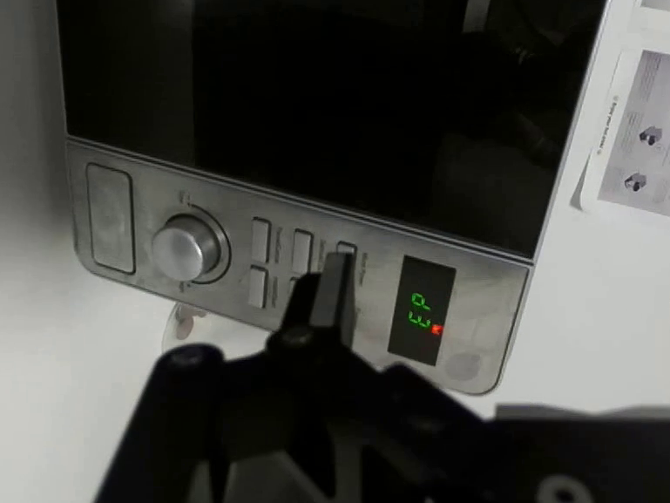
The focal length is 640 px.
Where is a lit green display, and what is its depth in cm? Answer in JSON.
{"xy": [422, 310], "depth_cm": 28.9}
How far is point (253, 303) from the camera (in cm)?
32.0
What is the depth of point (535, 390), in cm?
84.4
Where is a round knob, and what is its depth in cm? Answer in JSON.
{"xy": [186, 248], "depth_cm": 30.7}
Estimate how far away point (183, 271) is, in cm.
31.3
